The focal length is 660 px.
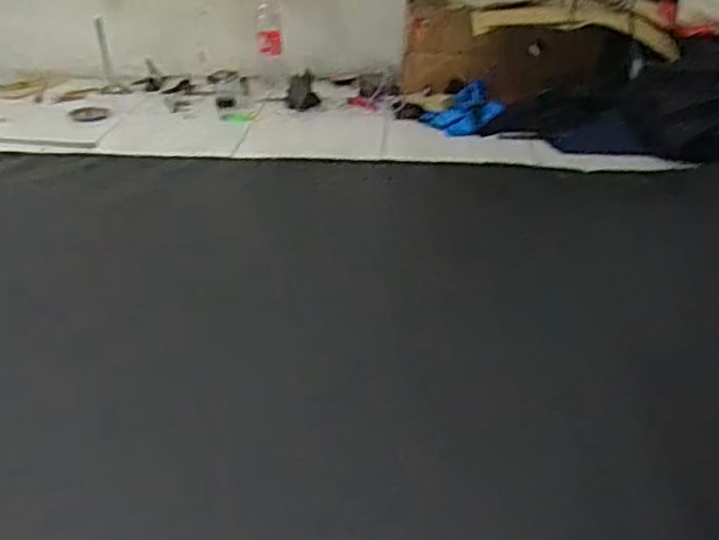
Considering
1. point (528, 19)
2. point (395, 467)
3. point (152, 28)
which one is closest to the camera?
point (395, 467)

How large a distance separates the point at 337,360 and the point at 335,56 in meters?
1.025

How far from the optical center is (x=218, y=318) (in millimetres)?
1688

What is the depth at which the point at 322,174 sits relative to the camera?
168.6 centimetres

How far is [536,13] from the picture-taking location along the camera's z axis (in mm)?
1700

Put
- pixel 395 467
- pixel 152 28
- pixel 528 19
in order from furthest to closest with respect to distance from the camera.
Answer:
pixel 152 28 → pixel 528 19 → pixel 395 467

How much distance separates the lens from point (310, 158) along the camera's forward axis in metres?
1.691

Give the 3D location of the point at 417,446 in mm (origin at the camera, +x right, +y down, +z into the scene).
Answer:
(140, 424, 1585)

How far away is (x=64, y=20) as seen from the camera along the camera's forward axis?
7.106 feet

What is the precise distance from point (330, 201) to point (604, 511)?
95.1 centimetres

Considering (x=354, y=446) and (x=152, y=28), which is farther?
(x=152, y=28)

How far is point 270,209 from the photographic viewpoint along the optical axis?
167.8 centimetres

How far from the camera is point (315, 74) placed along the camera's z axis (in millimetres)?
2114

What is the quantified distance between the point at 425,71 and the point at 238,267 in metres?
0.798

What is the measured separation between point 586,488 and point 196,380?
953 mm

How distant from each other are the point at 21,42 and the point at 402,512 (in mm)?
1943

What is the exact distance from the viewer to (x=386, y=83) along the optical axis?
78.47 inches

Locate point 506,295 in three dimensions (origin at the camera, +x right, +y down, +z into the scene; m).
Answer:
(0.365, 0.064, 1.638)

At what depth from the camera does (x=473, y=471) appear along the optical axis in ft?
4.939

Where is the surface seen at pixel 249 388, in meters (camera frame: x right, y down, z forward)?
(-0.276, 0.300, 1.662)

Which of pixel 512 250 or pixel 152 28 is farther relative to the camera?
pixel 152 28

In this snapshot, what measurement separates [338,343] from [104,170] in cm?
74.1

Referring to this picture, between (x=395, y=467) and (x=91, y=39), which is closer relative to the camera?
(x=395, y=467)
